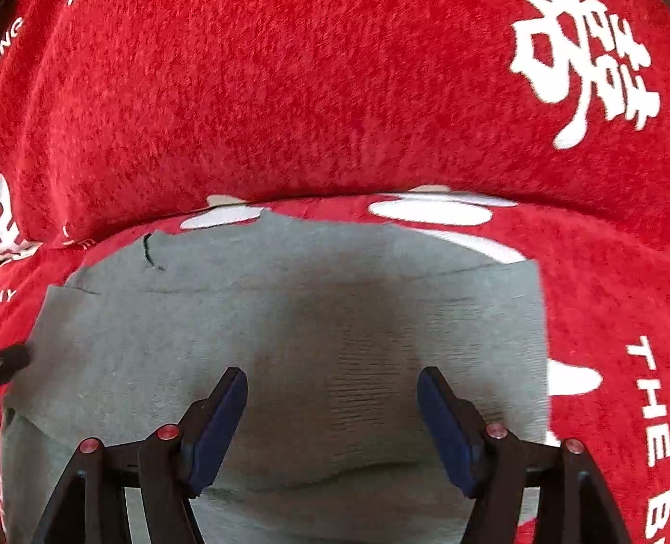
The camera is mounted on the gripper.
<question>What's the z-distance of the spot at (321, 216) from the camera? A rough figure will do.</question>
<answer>Its depth is about 248 mm.</answer>
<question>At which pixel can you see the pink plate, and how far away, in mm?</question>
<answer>I don't see any pink plate in this image.</answer>
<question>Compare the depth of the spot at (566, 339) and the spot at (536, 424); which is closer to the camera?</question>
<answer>The closer one is the spot at (536, 424).</answer>
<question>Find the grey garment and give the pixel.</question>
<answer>(290, 333)</answer>
